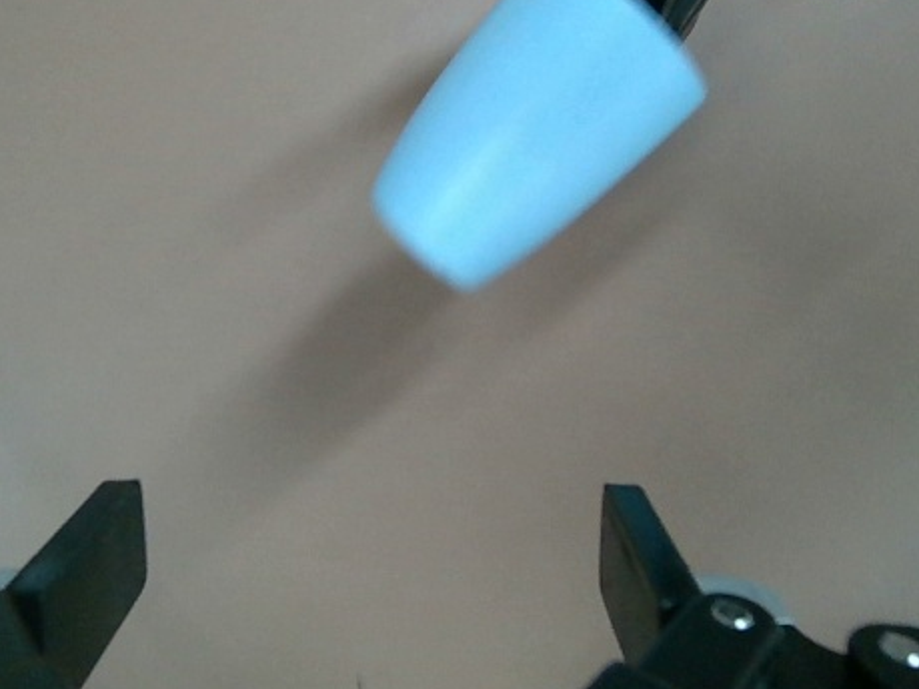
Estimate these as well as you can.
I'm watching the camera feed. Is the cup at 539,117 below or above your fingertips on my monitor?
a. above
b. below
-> a.
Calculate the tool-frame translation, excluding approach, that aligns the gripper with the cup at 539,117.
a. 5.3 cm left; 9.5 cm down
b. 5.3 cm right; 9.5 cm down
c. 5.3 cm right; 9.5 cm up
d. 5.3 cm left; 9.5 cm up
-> c.
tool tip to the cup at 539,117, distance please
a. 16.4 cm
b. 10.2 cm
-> a.
